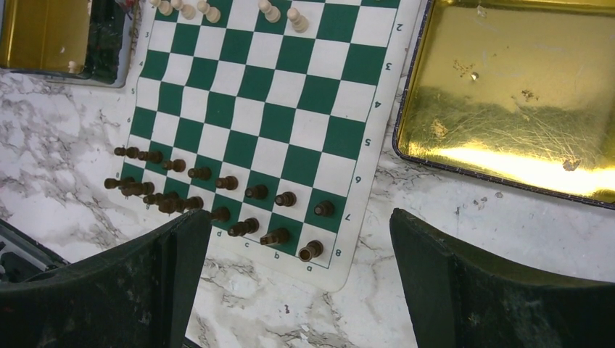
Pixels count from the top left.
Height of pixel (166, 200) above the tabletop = 1.8 centimetres
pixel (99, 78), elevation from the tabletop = 3.2 centimetres
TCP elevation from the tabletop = 16.5 centimetres
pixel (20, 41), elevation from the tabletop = 3.1 centimetres
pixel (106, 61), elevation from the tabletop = 2.7 centimetres
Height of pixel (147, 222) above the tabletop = 0.0 centimetres
